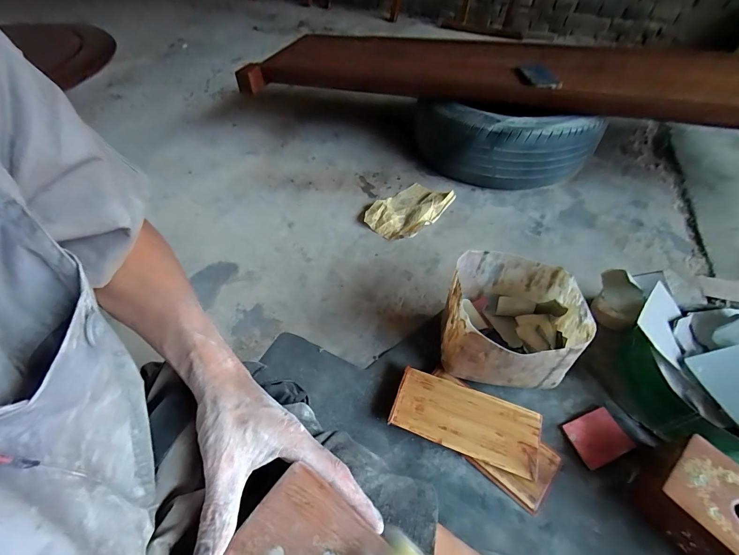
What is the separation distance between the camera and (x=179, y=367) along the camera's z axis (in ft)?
0.92

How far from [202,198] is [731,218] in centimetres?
152.8

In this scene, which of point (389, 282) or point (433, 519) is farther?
point (389, 282)

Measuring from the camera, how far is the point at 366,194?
104.7cm

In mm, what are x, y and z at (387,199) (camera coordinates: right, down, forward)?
(54, -238, 1013)

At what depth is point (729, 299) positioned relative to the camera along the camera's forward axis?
29.60 inches

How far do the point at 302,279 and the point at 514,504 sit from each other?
24.54 inches

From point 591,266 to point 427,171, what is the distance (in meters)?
0.54

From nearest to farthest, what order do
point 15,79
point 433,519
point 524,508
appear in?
1. point 15,79
2. point 433,519
3. point 524,508

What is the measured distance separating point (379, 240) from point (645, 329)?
0.60 m

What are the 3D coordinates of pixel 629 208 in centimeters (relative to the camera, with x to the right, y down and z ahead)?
(72.6, -19.4, 93.0)

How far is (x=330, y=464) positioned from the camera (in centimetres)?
25.3

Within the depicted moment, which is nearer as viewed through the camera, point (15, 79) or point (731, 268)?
point (15, 79)

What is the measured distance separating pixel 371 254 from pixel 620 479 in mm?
663

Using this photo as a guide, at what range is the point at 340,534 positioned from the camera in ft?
0.72

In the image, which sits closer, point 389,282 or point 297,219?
point 389,282

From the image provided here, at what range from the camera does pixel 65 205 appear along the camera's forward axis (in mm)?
217

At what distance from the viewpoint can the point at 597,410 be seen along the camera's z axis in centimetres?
60.7

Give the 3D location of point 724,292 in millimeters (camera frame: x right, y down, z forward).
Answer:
(820, 34, 767)

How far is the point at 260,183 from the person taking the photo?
1121mm

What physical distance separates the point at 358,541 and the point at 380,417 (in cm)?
41.5

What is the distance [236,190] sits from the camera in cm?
109.8

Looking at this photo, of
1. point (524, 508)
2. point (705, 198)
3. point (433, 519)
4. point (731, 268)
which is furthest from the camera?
point (705, 198)
